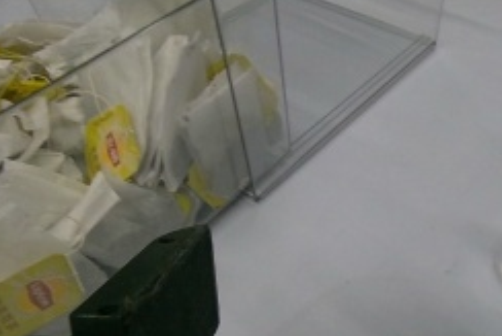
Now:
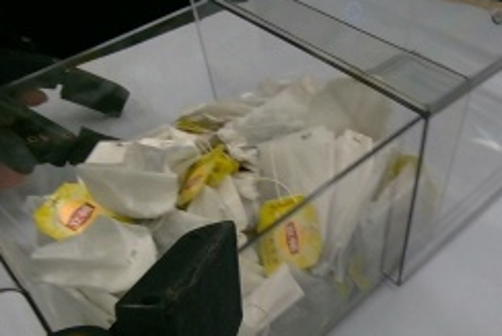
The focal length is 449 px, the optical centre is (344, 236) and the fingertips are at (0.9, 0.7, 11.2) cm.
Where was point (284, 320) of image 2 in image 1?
[113, 235]
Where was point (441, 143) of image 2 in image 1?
[257, 34]
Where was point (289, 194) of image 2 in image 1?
[108, 107]
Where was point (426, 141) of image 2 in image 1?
[220, 20]
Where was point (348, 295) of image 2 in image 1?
[195, 212]
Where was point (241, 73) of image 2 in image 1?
[73, 1]
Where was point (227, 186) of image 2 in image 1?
[40, 107]
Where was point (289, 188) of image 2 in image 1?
[108, 100]
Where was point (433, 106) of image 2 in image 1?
out of view
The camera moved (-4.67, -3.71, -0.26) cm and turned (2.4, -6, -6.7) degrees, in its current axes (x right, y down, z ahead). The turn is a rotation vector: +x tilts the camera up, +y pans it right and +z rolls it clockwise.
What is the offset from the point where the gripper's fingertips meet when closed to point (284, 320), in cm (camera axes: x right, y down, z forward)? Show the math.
In image 1: (113, 235)
Lens distortion: small
Corrected for the turn = (113, 235) rotated by (-2.4, 6, 6.7) degrees = (170, 230)
Shift in x = 170 − 284 = -114 px
Pixels from centre = 170 − 344 = -174 px
Depth = (focal length × move right − pixels from centre × move ahead) / shift = (449 × (-4.67) − (-174) × (-0.26)) / (-114) = (-2096.83 − 45.24) / (-114) = -2142.07 / (-114) = 18.8 cm
Right of the camera = (x − centre x) × depth / focal length = (284 − 344) × 18.8 / 449 = -2.5 cm
Down from the camera = (y − centre y) × depth / focal length = (320 − 236) × 18.8 / 449 = 3.5 cm
Offset = (right, down, depth) − fingertips = (-2.5, 3.5, 18.8) − (0.9, 0.7, 11.2) = (-3.4, 2.8, 7.6) cm
Is that point where the fingertips would close? no
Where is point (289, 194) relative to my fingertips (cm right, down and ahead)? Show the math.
In image 1: (108, 107)
Lens distortion: small
Corrected for the turn = (108, 107) rotated by (-2.4, 6, 6.7) degrees = (182, 110)
Shift in x = 182 − 289 = -107 px
Pixels from centre = 182 − 344 = -162 px
Depth = (focal length × move right − pixels from centre × move ahead) / shift = (449 × (-4.67) − (-162) × (-0.26)) / (-107) = (-2096.83 − 42.12) / (-107) = -2138.95 / (-107) = 20.0 cm
Right of the camera = (x − centre x) × depth / focal length = (289 − 344) × 20.0 / 449 = -2.4 cm
Down from the camera = (y − centre y) × depth / focal length = (194 − 236) × 20.0 / 449 = -1.9 cm
Offset = (right, down, depth) − fingertips = (-2.4, -1.9, 20.0) − (0.9, 0.7, 11.2) = (-3.3, -2.6, 8.8) cm
Is that point where the fingertips would close? no
